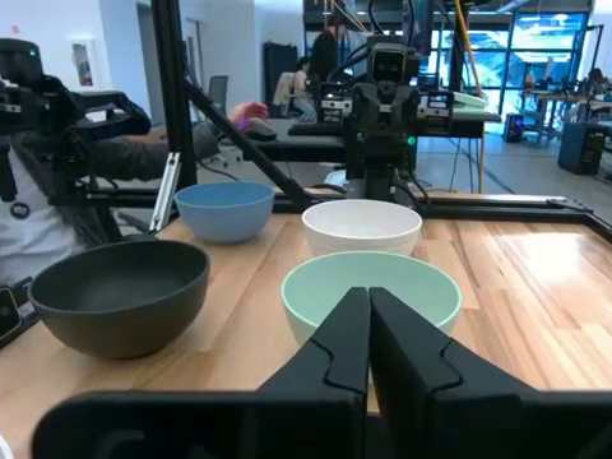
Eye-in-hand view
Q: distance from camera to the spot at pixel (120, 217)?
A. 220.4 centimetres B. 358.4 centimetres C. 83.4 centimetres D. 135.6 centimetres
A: C
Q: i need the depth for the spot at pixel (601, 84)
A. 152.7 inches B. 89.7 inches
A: A
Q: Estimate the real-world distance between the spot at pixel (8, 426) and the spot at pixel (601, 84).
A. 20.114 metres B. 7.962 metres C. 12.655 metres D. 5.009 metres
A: D
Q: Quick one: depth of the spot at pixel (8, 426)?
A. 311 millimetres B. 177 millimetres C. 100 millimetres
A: A
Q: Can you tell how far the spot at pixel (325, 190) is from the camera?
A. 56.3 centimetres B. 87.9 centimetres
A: B
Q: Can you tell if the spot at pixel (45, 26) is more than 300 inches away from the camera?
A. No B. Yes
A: A
